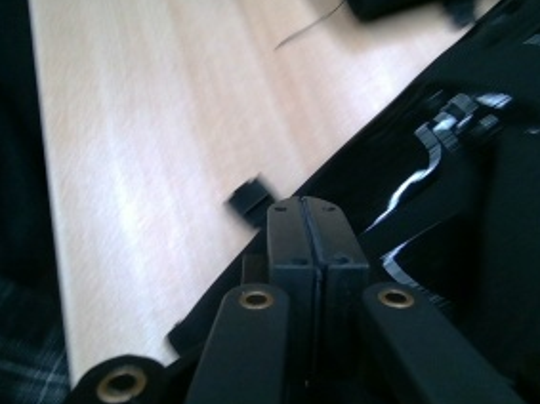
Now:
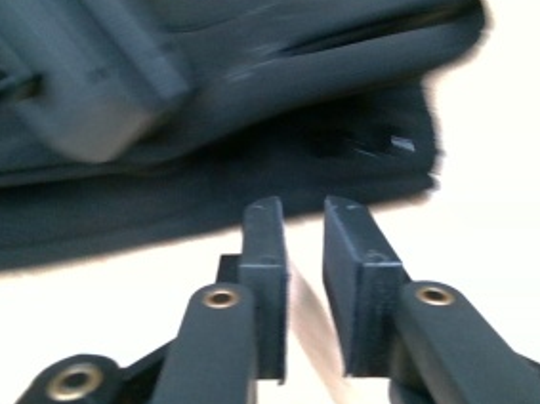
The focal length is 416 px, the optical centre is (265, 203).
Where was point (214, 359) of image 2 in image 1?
on the gripper
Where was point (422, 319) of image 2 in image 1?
on the gripper
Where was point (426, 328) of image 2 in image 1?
on the gripper
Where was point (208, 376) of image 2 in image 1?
on the gripper
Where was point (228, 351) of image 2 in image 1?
on the gripper
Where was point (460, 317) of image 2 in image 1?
on the gripper
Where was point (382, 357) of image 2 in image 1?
on the gripper
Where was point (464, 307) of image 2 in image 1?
on the gripper
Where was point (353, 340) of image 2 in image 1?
on the gripper
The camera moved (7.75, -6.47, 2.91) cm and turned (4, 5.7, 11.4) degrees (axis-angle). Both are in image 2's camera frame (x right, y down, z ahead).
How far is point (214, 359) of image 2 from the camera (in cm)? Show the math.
In image 1: it moves with the camera, so can't triangulate
Estimated depth ≈ 5.7 cm
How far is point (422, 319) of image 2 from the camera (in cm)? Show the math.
In image 1: it moves with the camera, so can't triangulate
Estimated depth ≈ 6.3 cm
